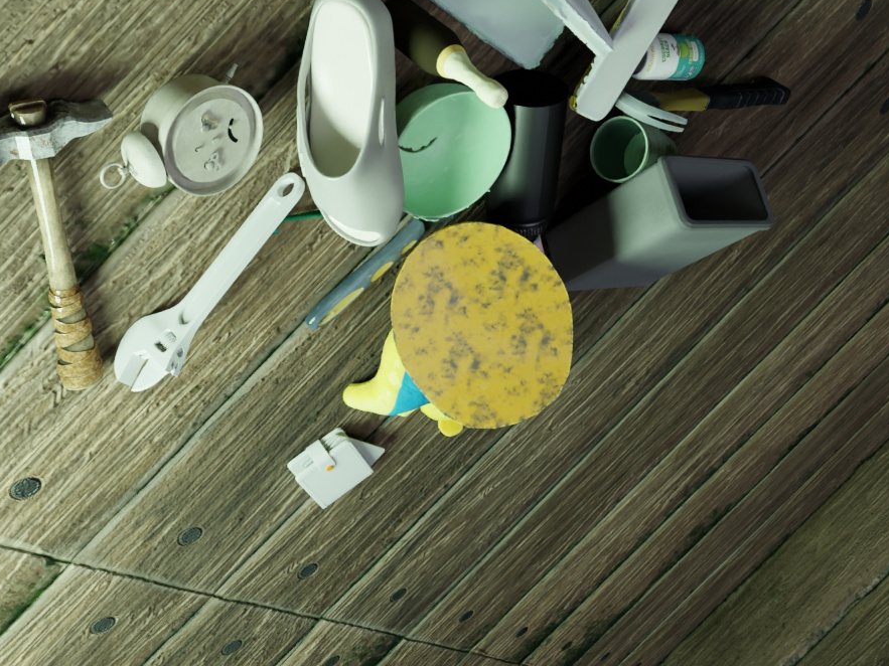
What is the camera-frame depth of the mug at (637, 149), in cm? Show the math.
Edges: (596, 174), (665, 132)
Real size across the view ≈ 10.3 cm
Size in the image = √((665 - 596)² + (174 - 132)²) = 81 px
Focal length ≈ 920 px
Distance from the camera = focal length × real size / size in the image = 920 × 10.3 / 81 = 117.0 cm
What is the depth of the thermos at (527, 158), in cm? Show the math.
Edges: (533, 70), (520, 234)
Real size across the view ≈ 19.2 cm
Size in the image = √((533 - 520)² + (234 - 70)²) = 165 px
Distance from the camera = focal length × real size / size in the image = 920 × 19.2 / 165 = 107.1 cm
